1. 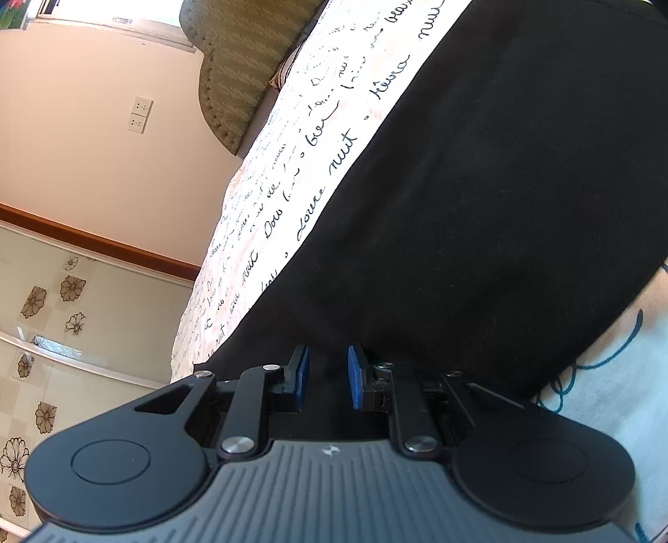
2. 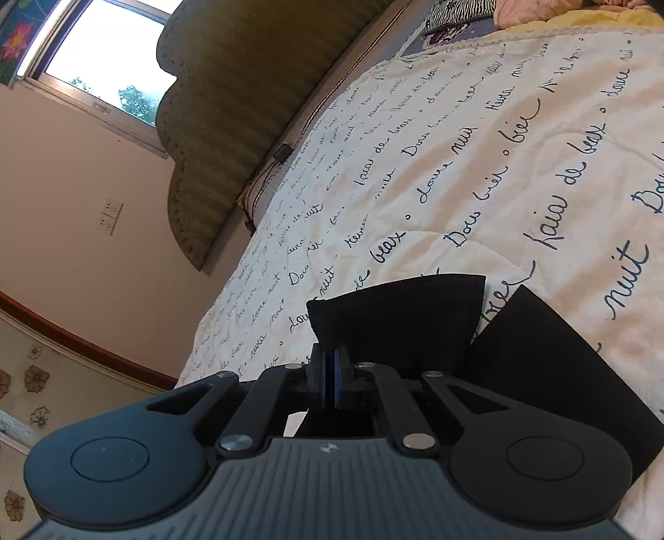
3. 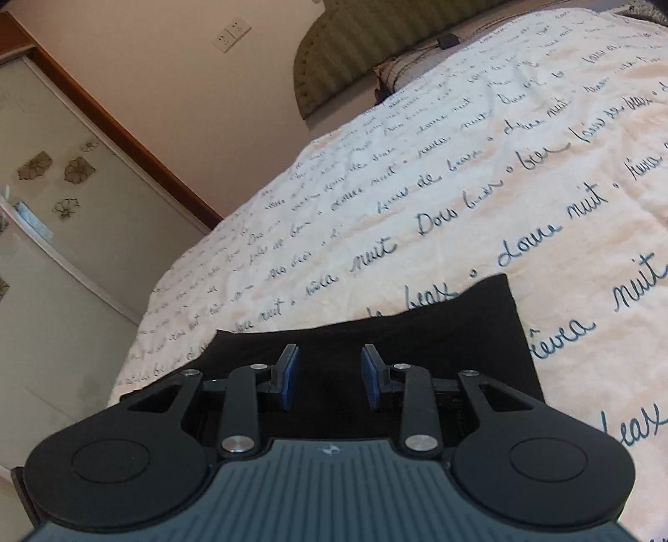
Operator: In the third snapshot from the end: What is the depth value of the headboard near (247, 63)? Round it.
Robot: 108 centimeters
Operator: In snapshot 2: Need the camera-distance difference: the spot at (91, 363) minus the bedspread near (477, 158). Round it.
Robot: 114 centimeters
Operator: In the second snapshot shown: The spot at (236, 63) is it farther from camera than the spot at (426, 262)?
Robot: yes
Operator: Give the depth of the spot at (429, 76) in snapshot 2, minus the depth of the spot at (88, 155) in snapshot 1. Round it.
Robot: -80 centimeters
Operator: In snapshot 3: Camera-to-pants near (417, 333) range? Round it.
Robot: 17 centimeters
